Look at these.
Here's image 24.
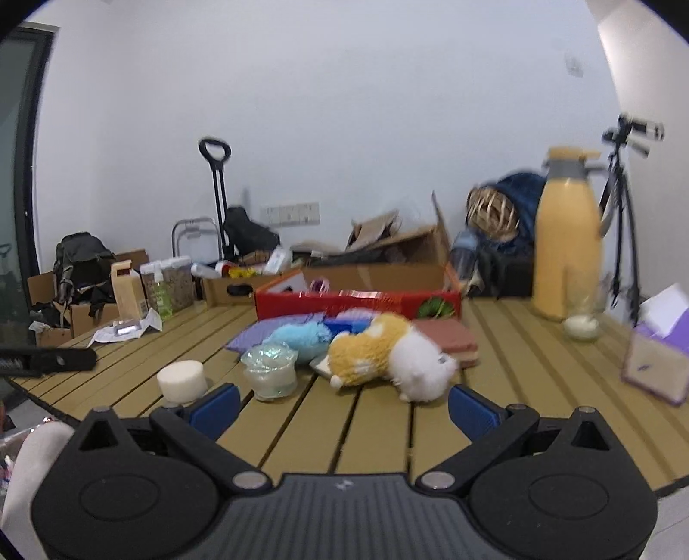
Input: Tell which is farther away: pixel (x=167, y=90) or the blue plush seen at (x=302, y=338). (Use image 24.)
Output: pixel (x=167, y=90)
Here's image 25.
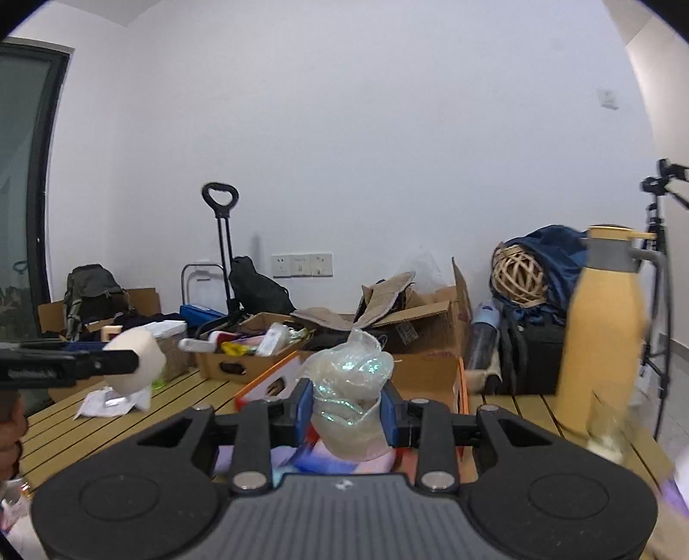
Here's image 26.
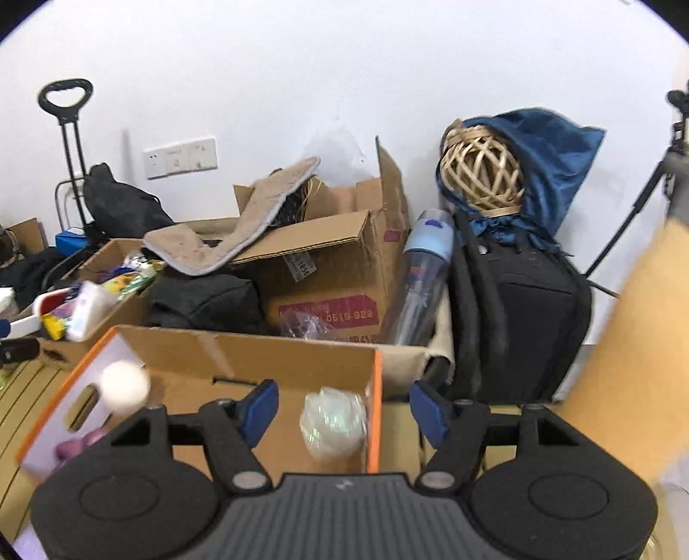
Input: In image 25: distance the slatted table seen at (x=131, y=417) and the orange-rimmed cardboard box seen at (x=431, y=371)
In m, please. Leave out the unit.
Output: 0.583
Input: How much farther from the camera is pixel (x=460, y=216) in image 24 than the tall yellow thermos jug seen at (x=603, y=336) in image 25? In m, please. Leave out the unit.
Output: 0.790
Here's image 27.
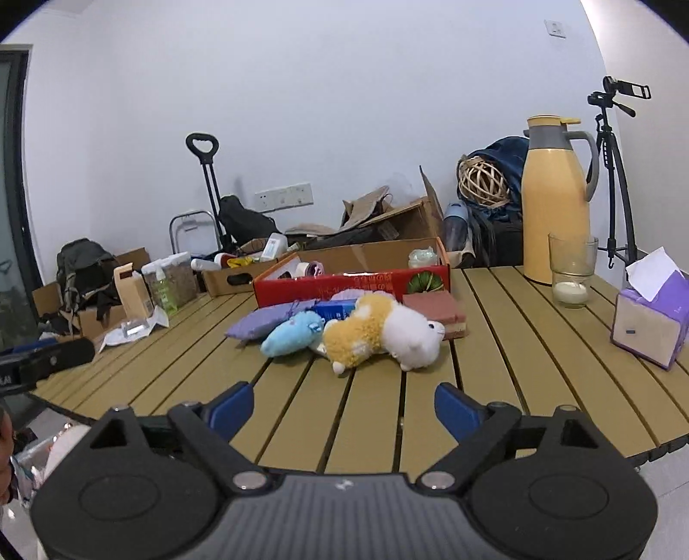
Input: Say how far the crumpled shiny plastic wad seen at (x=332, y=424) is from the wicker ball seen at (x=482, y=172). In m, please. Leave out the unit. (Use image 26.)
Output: 0.553
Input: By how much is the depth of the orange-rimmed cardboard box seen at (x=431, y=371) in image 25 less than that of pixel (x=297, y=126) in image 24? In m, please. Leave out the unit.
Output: 0.571
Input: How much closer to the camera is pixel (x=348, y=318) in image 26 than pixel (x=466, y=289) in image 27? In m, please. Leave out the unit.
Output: 0.090
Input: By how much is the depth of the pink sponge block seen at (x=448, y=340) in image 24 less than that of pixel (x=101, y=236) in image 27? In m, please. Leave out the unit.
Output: 1.106
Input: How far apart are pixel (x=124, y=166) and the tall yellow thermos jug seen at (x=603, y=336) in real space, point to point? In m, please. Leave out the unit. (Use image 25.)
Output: 2.135
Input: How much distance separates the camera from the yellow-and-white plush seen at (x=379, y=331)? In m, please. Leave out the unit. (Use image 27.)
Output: 0.356
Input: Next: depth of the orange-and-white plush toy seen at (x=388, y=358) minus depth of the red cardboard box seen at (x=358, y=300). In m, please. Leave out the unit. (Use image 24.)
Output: -0.142
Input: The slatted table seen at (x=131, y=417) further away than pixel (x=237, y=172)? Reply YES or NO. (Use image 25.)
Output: NO
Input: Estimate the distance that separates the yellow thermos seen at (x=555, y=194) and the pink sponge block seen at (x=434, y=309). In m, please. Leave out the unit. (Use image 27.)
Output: 0.308
